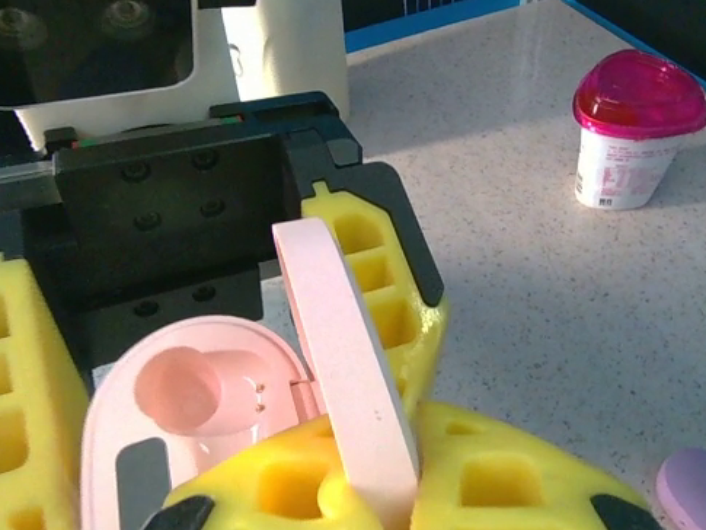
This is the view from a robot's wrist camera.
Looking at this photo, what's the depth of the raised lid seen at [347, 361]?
7.4 centimetres
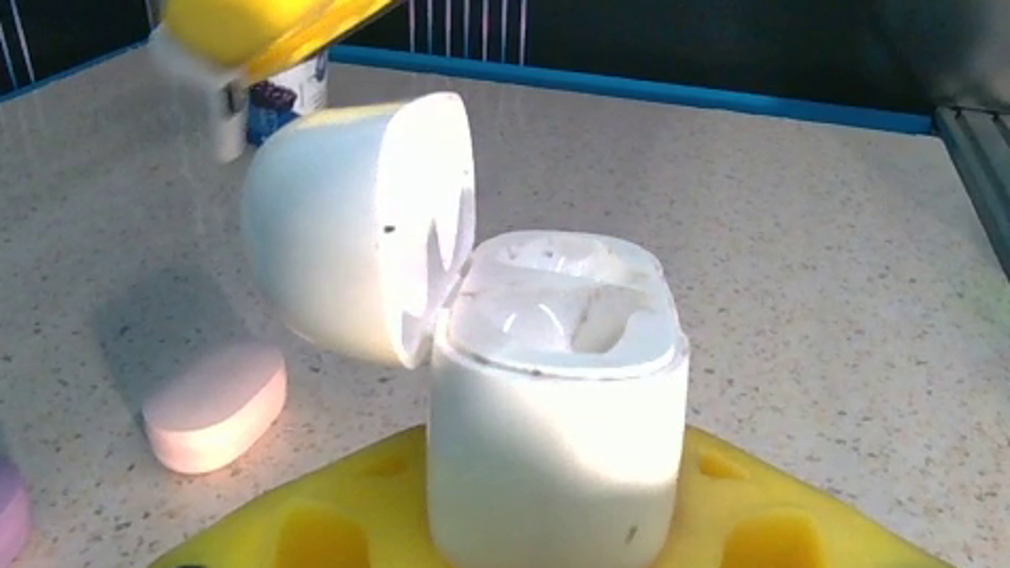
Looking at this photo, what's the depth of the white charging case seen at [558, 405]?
5.6 centimetres
